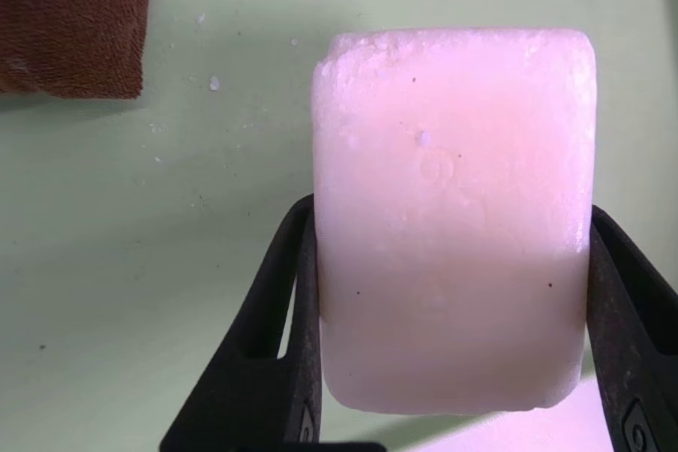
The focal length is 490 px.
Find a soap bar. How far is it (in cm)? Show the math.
Location: (454, 109)
Opposite edges: (453, 29), (453, 413)
Size in the image = 413 − 29 = 384 px
Actual size ≈ 8.9 cm
Depth = focal length × actual size ÷ size in the image = 490 × 8.9 ÷ 384 = 11.4 cm
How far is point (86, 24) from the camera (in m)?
0.13
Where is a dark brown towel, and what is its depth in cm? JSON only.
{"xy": [37, 13], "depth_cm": 12.7}
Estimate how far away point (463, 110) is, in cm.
10.3
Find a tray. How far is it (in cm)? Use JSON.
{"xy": [110, 203], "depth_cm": 17.6}
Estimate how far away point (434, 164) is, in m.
0.10
